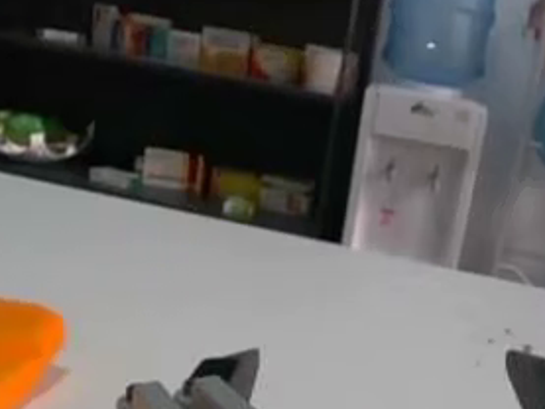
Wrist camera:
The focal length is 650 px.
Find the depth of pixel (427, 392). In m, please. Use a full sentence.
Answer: Pixel (427, 392) sits 0.418 meters from the camera.
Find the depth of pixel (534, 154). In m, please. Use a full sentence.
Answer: Pixel (534, 154) sits 1.528 meters from the camera.
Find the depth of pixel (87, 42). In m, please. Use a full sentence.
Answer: Pixel (87, 42) sits 2.119 meters from the camera.
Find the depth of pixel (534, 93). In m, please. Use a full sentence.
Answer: Pixel (534, 93) sits 1.495 meters from the camera.
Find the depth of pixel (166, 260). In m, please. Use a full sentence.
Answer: Pixel (166, 260) sits 0.588 meters from the camera.
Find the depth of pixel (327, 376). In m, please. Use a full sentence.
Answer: Pixel (327, 376) sits 0.426 meters from the camera.
